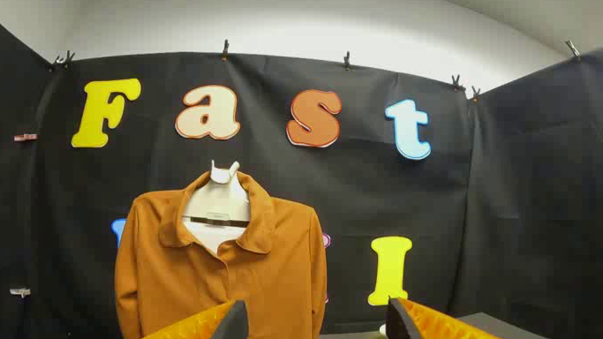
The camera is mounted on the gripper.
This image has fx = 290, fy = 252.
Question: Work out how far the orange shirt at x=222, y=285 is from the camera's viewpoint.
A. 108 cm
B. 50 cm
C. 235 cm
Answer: B. 50 cm

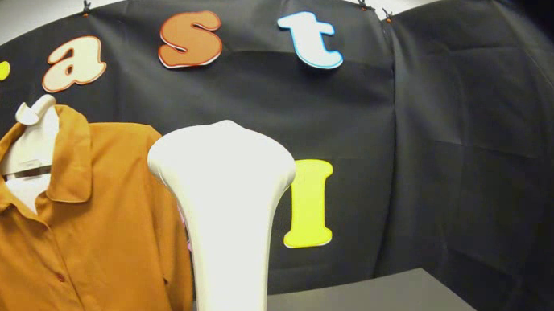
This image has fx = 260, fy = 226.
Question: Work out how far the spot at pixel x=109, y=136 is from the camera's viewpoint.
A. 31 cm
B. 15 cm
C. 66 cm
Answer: A. 31 cm

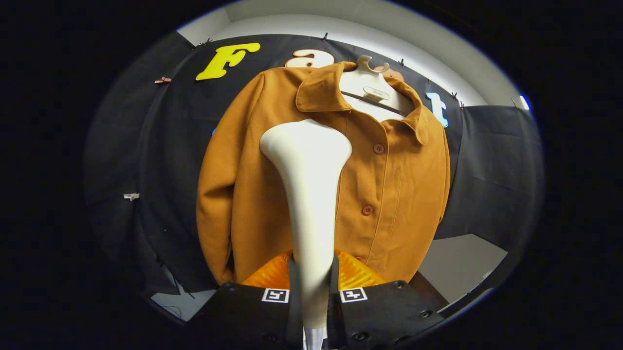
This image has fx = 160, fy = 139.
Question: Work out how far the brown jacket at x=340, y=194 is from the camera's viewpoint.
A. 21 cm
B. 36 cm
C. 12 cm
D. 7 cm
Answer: A. 21 cm

